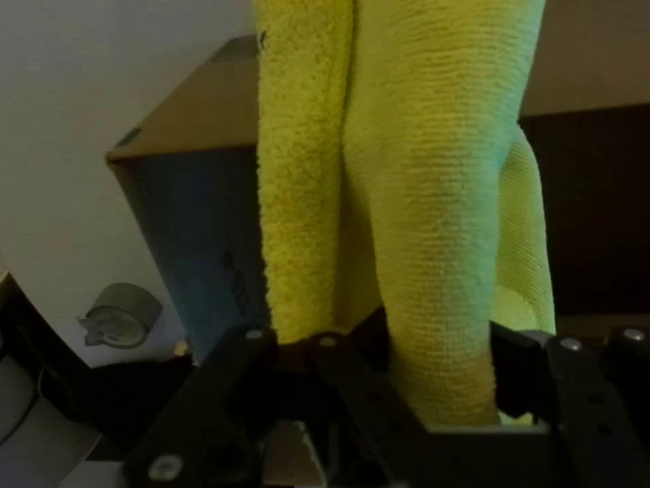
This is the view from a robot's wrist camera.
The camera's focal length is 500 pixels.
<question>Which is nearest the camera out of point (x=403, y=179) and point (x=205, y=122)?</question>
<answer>Point (x=403, y=179)</answer>
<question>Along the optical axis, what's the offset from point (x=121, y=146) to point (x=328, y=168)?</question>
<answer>About -14.2 cm</answer>
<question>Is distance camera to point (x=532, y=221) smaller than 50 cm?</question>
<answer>Yes</answer>
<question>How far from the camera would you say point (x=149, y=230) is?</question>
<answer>About 32.0 cm</answer>
